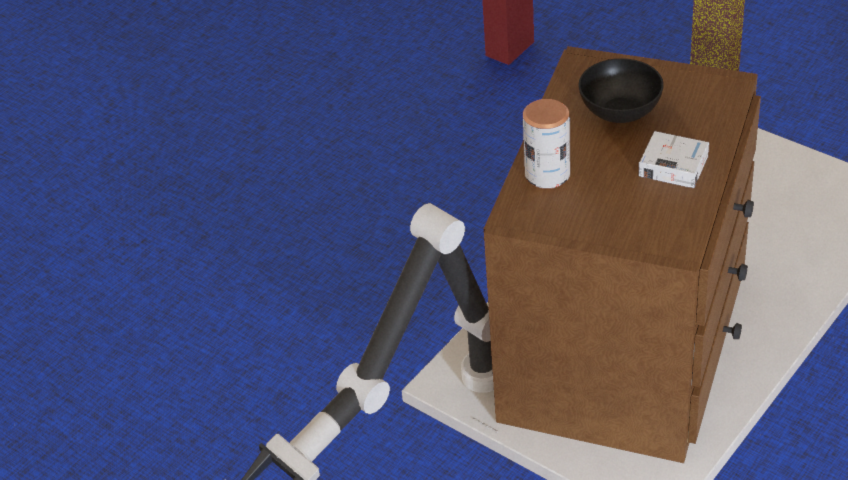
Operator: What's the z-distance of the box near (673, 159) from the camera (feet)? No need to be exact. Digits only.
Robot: 8
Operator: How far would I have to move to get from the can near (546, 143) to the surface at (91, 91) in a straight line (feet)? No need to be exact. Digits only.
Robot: 8
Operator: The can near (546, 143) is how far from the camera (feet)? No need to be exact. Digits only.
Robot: 7
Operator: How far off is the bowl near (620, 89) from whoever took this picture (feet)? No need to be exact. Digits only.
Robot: 8
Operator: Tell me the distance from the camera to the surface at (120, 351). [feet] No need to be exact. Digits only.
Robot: 12
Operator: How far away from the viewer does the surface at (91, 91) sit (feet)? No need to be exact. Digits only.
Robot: 15
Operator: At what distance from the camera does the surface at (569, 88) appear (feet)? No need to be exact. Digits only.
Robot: 8
